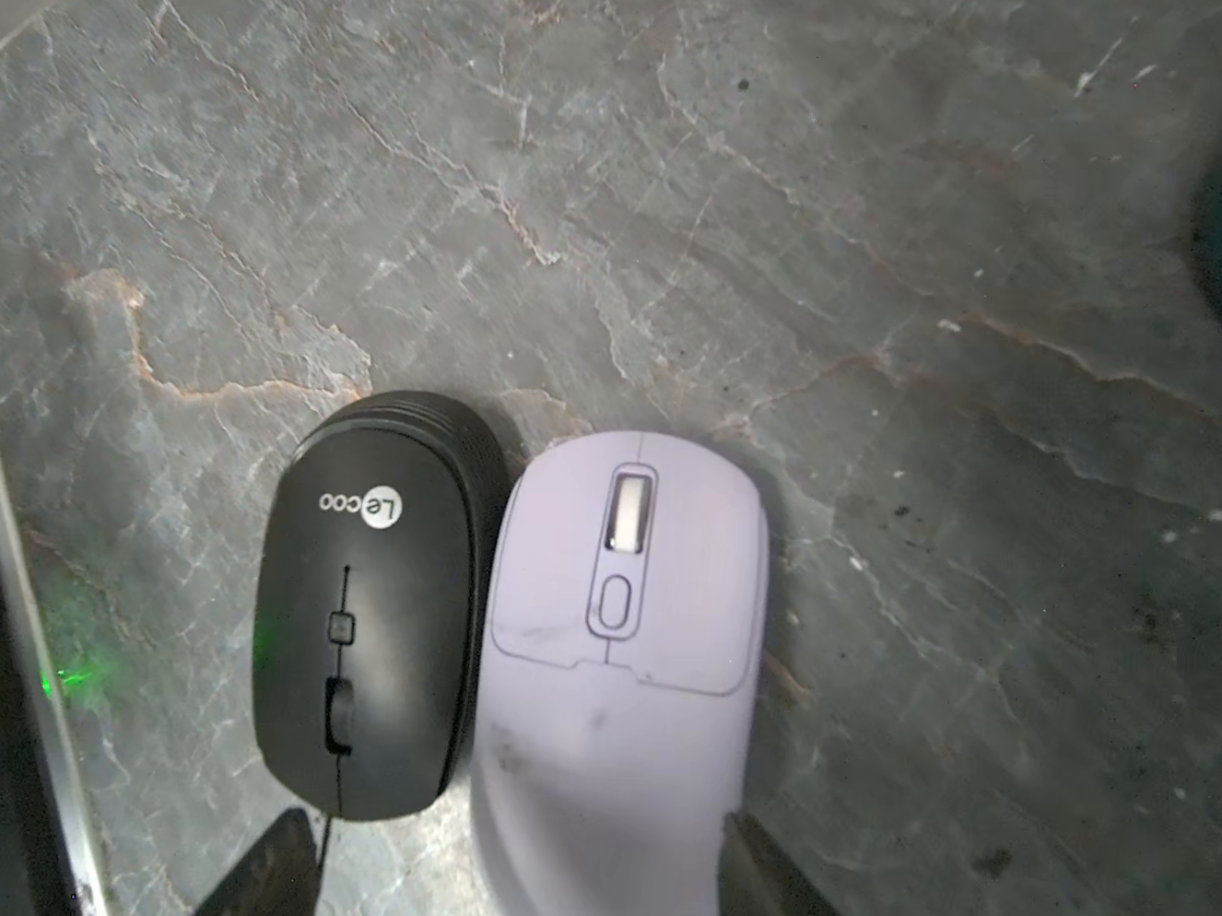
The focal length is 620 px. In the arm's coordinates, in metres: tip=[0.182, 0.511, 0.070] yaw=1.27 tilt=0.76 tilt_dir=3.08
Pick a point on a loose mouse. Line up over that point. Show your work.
Loose mouse: at (621, 692)
Spot straight below the gripper: (551, 812)
Error right in the picture: about 0.013 m
Error up in the picture: about 0.021 m
Picture right, in the arm's axes = (cos(yaw), sin(yaw)) = (cos(1.27), sin(1.27)) = (0.296, 0.955)
Picture up, in the arm's axes = (-sin(yaw), cos(yaw)) = (-0.955, 0.296)
Move = error right * picture right + error up * picture up = 0.013 * (0.296, 0.955) + 0.021 * (-0.955, 0.296) = (-0.016, 0.019) m
New position = tip + move = (0.182, 0.511) + (-0.016, 0.019) = (0.166, 0.530) m
Length of the move = sqrt((-0.016)^2 + 0.019^2) = 0.025 m
Lined up before the move (within 0.02 m)? 0.025 >= 0.02, so no
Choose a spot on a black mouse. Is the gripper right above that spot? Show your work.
Black mouse: at (377, 605)
Spot straight below the gripper: (551, 812)
Error right in the picture: about -0.041 m
Error up in the picture: about 0.037 m
Picture right, in the arm's axes = (cos(yaw), sin(yaw)) = (cos(1.27), sin(1.27)) = (0.296, 0.955)
Picture up, in the arm's axes = (-sin(yaw), cos(yaw)) = (-0.955, 0.296)
Move = error right * picture right + error up * picture up = -0.041 * (0.296, 0.955) + 0.037 * (-0.955, 0.296) = (-0.047, -0.028) m
New position = tip + move = (0.182, 0.511) + (-0.047, -0.028) = (0.135, 0.483) m
Length of the move = sqrt((-0.047)^2 + (-0.028)^2) = 0.055 m
Lined up (within 0.02 m)? 0.055 >= 0.02, so no
